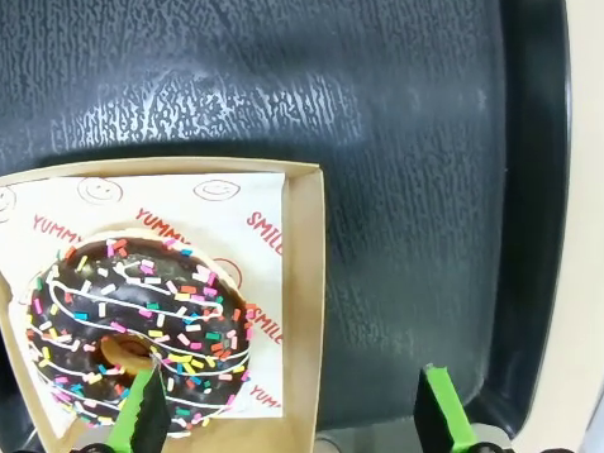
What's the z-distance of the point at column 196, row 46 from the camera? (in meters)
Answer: 0.167 meters.
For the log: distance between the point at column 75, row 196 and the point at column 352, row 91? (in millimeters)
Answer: 113 millimeters.
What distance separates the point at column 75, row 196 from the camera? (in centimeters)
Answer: 14.8 centimeters.
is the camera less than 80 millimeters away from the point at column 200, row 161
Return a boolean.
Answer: False
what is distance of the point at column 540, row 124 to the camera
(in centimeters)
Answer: 17.6 centimeters.
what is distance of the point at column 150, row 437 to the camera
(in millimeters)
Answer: 112 millimeters.
